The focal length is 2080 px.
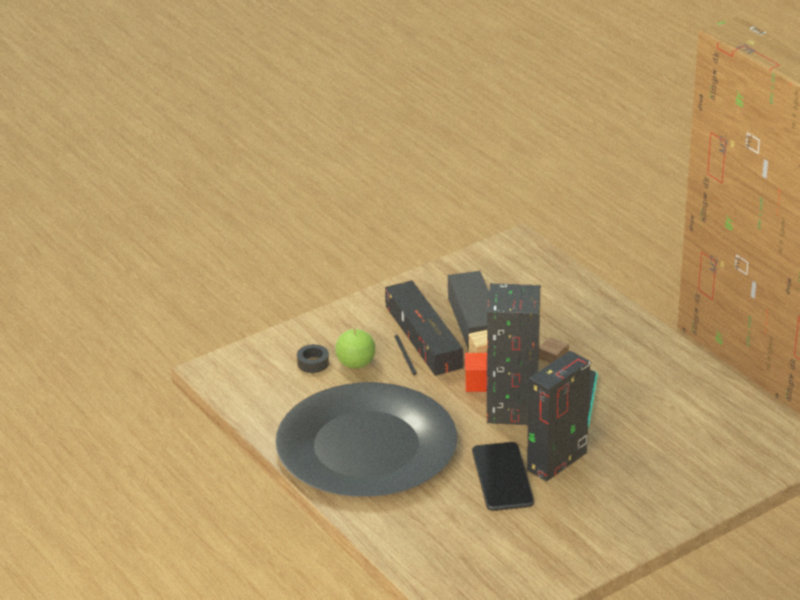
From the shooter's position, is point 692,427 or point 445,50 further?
point 445,50

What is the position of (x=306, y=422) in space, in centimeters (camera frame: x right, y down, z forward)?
(-13.9, 18.2, 308.5)

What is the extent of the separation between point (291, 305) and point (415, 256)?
345mm

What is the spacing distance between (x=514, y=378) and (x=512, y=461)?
123 millimetres

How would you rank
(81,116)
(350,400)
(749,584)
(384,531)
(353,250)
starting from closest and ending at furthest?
(384,531) < (350,400) < (749,584) < (353,250) < (81,116)

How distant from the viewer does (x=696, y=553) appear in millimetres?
4054

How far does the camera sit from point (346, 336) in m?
3.184

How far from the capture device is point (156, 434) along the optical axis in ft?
14.402

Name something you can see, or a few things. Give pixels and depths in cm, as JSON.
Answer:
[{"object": "plate", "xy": [366, 439], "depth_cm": 306.0}]

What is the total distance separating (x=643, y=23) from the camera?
5865 millimetres

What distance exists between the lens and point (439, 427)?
3.066m

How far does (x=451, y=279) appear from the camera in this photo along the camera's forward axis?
3321 millimetres

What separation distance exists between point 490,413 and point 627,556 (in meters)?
0.345

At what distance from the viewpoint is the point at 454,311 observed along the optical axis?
10.878 feet

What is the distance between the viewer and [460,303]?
3.267 m

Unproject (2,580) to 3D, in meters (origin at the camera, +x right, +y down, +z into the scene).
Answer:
(-0.772, 0.544, 4.029)
